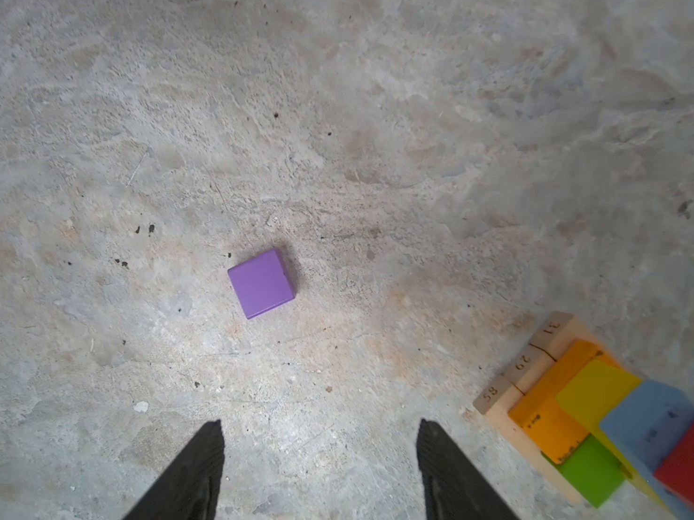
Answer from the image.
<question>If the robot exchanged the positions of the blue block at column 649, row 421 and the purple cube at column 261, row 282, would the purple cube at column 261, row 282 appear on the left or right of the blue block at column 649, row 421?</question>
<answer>right</answer>
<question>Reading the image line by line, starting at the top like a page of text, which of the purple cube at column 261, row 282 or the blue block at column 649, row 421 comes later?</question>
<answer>the blue block</answer>
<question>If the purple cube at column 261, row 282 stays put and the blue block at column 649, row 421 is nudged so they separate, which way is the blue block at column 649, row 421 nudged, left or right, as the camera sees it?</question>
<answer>right</answer>
